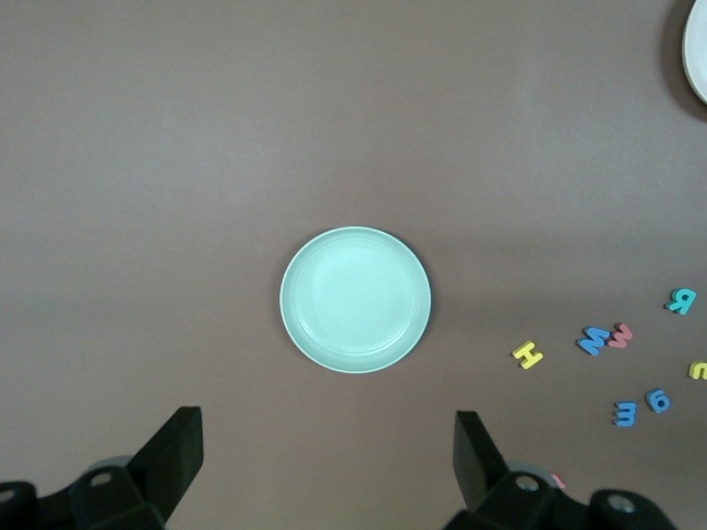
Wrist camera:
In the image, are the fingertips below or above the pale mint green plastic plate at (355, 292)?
Below
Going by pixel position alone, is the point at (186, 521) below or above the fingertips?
Below
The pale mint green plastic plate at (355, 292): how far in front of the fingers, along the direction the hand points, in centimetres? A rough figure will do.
About 42 cm
